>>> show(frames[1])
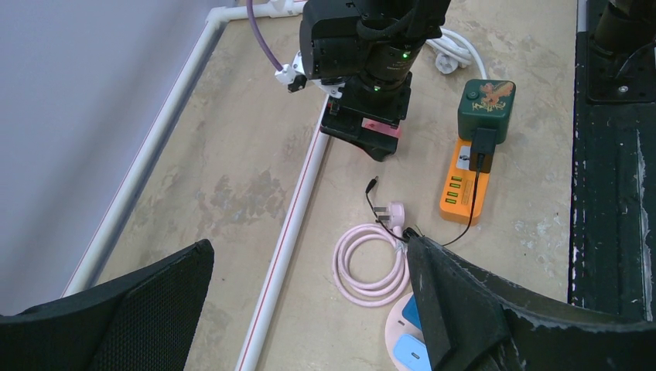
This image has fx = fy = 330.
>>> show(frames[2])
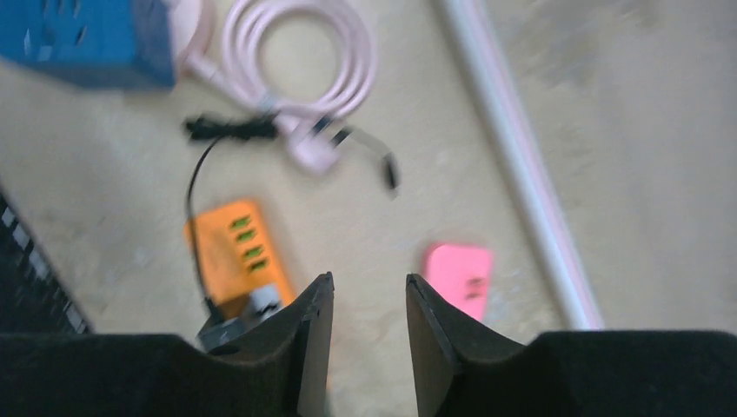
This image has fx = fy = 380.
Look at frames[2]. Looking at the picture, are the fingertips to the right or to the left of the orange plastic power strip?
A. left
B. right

B

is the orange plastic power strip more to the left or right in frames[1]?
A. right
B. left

A

